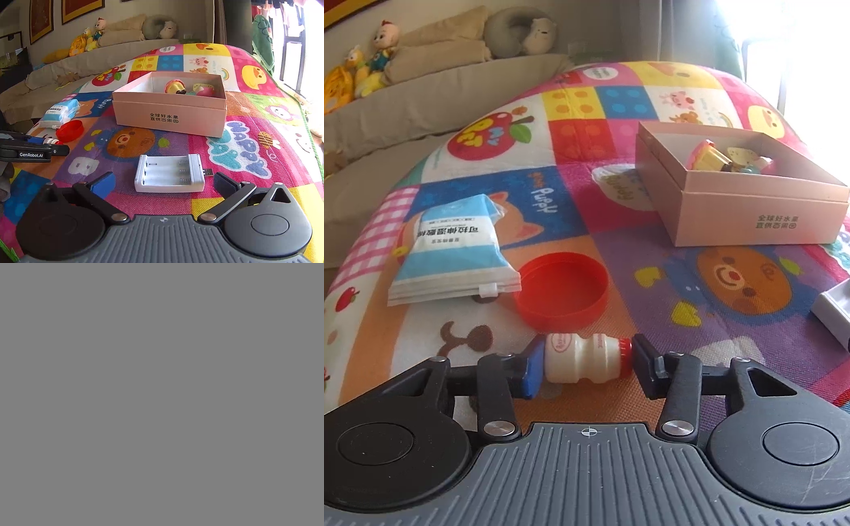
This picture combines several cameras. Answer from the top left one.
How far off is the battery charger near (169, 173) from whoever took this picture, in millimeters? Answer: ~167 millimeters
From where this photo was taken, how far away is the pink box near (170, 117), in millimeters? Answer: ~241 millimeters
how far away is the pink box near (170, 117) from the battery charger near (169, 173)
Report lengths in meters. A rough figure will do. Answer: ~0.10 meters
